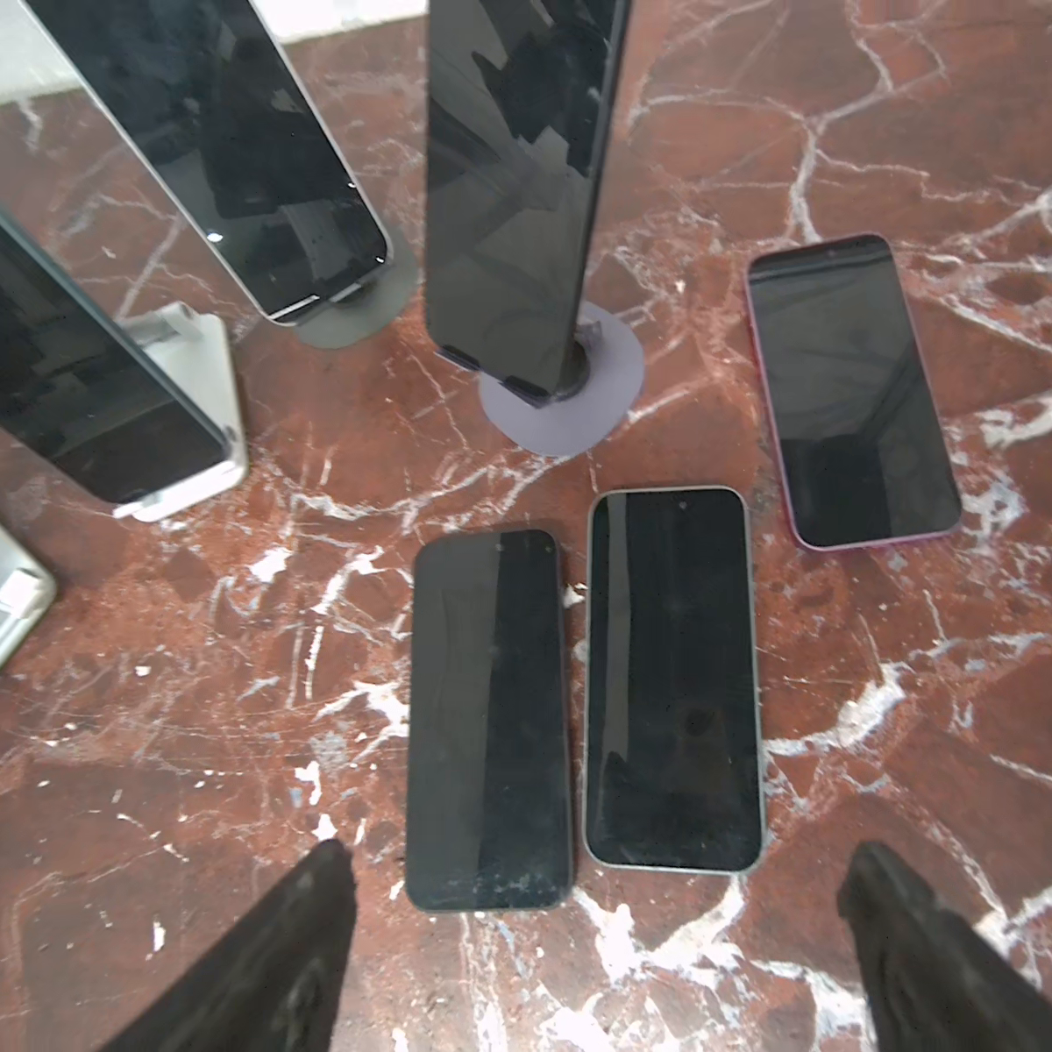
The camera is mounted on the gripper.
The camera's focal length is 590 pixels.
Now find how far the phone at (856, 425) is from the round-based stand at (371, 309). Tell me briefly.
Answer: 0.268m
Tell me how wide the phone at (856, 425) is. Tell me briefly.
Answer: Around 0.071m, I'd say.
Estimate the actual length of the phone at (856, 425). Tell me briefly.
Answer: It comes to about 0.145m.
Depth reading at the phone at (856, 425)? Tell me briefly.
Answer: 0.270m or so.
